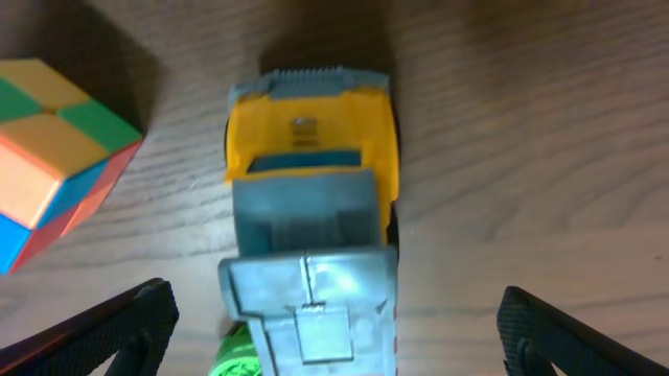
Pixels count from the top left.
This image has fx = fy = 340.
### Please find the distance between the coloured cube and the gripper's fingertips.
~10.4 centimeters

